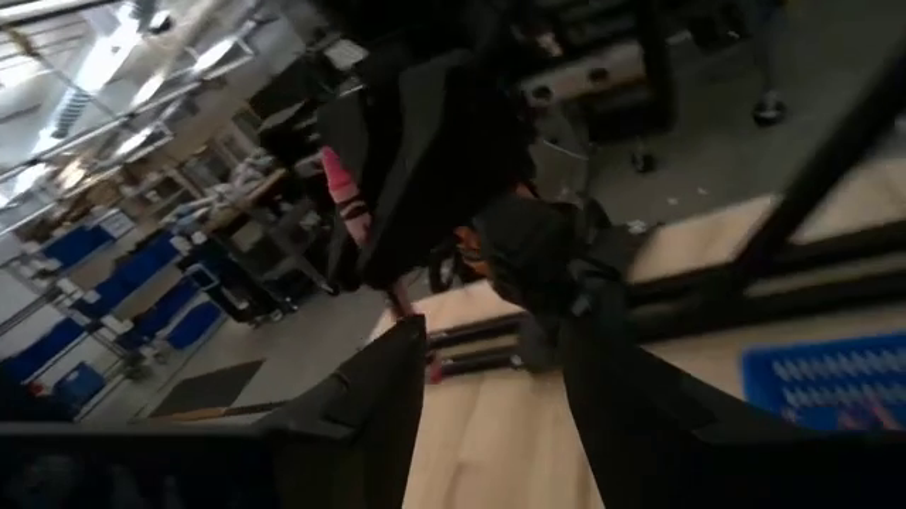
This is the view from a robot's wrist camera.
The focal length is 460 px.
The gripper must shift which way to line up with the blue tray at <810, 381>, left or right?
right

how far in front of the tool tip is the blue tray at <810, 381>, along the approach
16.2 cm

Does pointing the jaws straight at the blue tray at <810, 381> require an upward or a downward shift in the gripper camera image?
down

